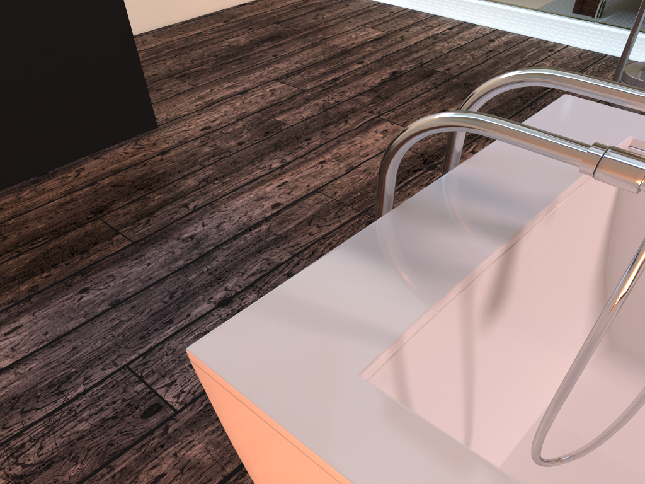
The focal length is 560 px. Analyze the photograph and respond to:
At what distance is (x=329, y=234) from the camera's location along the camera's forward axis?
69.7 inches

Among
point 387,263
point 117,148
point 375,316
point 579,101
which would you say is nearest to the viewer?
point 375,316

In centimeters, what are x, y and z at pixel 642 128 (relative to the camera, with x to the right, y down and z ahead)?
(49, -21, 85)

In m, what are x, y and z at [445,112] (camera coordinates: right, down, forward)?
(0.13, -0.16, 0.58)

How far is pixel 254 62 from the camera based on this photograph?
2913 mm

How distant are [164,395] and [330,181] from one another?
1005 mm

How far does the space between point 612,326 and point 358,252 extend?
0.62 m

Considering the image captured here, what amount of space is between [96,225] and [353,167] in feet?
3.04

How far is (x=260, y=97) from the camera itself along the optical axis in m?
2.58

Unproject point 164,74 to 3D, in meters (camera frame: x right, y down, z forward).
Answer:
(-0.79, -0.95, 2.81)

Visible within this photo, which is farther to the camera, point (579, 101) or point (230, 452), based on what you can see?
point (230, 452)

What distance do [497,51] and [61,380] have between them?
2656 mm

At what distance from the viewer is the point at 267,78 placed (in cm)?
275

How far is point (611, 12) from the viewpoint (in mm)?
2826

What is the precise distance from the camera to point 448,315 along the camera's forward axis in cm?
60

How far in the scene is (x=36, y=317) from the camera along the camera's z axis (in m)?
1.52

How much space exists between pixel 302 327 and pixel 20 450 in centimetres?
99

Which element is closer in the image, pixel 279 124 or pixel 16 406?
pixel 16 406

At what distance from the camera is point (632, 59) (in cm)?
284

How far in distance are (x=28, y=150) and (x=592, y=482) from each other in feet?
6.58

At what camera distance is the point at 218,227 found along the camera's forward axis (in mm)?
1809

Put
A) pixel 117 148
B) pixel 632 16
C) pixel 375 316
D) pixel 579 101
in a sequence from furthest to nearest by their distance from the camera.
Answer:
1. pixel 632 16
2. pixel 117 148
3. pixel 579 101
4. pixel 375 316

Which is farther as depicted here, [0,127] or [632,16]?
[632,16]
